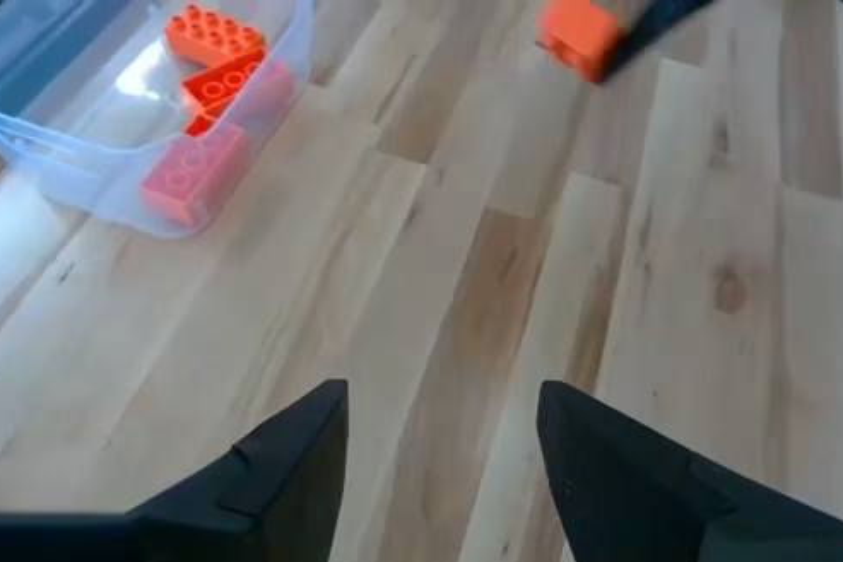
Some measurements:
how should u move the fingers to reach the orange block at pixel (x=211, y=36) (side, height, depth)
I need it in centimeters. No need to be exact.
14 centimetres left, 10 centimetres up, 32 centimetres forward
